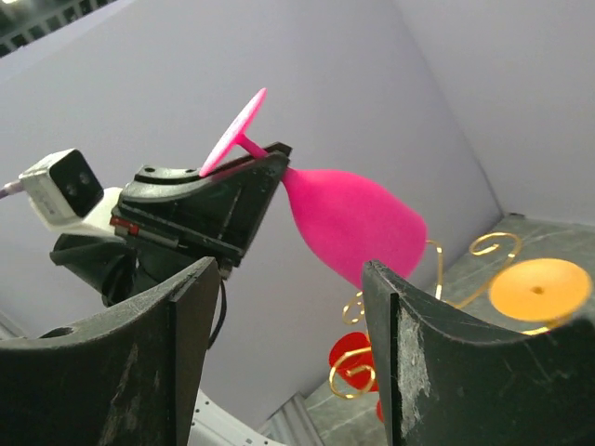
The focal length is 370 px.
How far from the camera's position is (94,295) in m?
0.709

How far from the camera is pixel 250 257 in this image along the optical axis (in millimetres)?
788

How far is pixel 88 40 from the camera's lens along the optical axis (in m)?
0.650

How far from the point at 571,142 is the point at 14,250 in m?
1.062

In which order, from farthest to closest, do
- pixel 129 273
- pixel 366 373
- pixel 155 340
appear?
pixel 366 373
pixel 129 273
pixel 155 340

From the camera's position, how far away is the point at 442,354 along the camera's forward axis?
0.066 meters

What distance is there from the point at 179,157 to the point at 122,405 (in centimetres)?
69.9

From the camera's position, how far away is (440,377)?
0.066 m

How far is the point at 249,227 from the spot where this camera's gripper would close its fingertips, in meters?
0.137

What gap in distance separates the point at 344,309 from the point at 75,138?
656mm

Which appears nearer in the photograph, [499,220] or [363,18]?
[363,18]

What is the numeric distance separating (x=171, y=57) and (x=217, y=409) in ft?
2.065

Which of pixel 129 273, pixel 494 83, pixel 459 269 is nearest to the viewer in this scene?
pixel 129 273

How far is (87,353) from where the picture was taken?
6.0cm

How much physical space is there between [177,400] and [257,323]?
2.416 ft

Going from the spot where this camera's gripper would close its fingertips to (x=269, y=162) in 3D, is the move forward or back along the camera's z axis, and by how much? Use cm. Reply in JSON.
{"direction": "forward", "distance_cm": 11.2}

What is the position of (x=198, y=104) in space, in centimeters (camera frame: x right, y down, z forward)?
(-20.9, -22.8, 71.8)

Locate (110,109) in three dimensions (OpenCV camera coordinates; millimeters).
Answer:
(-360, -206, 672)

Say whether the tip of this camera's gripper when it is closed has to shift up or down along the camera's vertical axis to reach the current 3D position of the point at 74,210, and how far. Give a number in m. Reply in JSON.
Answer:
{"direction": "up", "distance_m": 0.024}

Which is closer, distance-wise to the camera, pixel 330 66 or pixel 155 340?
pixel 155 340

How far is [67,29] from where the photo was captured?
0.644 meters

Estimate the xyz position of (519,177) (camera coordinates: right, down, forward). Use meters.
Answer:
(0.514, -0.102, 0.867)

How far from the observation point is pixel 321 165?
81.3 centimetres

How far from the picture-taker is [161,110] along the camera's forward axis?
699mm

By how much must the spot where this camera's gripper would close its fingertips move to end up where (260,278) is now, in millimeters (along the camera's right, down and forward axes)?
(-93, 110, 652)

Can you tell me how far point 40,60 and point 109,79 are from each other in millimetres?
110

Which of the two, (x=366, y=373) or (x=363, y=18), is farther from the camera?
(x=363, y=18)
